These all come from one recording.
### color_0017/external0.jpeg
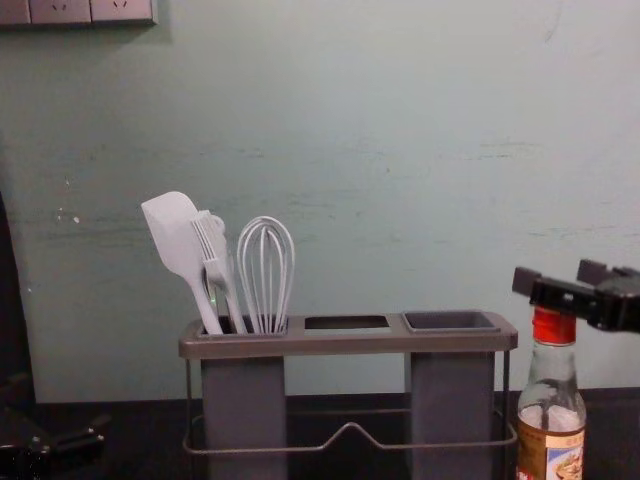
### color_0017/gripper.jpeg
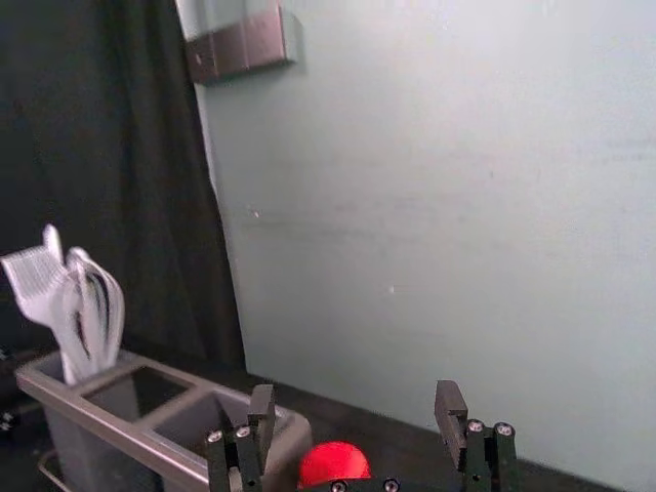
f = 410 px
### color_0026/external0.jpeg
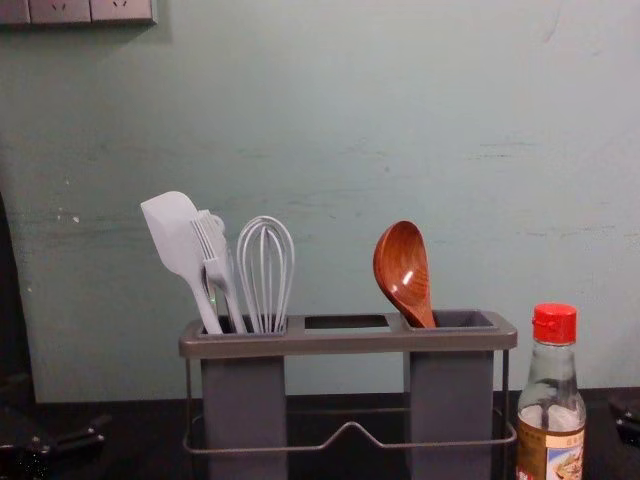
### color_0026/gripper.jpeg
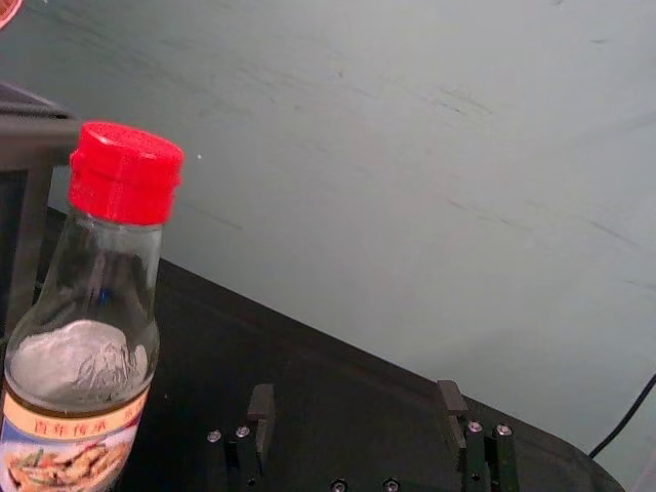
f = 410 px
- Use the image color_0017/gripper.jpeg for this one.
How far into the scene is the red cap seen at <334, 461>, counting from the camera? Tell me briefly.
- About 0.181 metres.
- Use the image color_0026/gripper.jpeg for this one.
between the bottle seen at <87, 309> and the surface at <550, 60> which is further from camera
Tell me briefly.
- The farther one is the surface at <550, 60>.
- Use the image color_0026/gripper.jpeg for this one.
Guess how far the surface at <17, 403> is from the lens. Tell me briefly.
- Roughly 0.135 metres from the viewpoint.
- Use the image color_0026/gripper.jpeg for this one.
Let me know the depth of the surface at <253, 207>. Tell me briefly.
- That's 0.699 metres.
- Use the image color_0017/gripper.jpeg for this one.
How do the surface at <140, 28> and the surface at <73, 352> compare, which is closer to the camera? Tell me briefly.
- It's the surface at <73, 352>.
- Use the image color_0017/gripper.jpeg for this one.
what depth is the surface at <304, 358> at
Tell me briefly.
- I'd estimate 0.932 metres.
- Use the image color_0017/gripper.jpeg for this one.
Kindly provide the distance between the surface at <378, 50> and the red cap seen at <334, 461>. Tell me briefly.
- The distance is about 0.646 metres.
